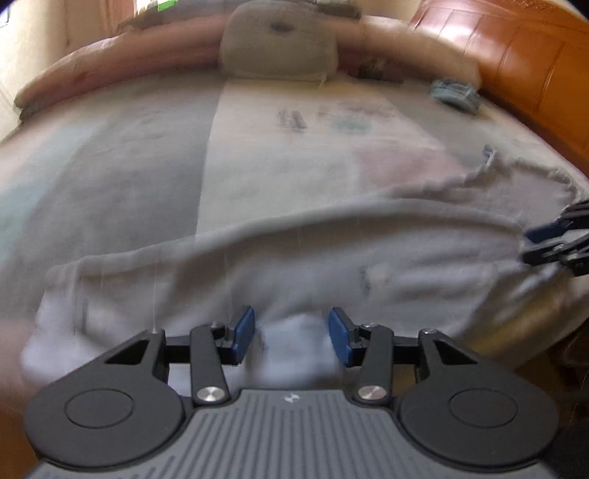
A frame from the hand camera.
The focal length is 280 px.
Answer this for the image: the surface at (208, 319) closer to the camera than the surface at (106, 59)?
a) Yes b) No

a) Yes

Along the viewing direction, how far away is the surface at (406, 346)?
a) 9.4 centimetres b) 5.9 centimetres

a) 9.4 centimetres

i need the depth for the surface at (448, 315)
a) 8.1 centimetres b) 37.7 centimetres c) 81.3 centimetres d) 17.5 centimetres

d) 17.5 centimetres

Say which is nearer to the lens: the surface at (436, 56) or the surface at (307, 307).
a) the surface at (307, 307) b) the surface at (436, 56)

a) the surface at (307, 307)

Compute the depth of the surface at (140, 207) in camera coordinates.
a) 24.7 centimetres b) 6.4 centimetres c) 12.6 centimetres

a) 24.7 centimetres

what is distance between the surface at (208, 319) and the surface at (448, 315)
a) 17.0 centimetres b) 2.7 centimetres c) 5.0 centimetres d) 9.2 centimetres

a) 17.0 centimetres

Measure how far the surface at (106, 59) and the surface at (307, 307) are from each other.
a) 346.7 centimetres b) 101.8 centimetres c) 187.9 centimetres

b) 101.8 centimetres

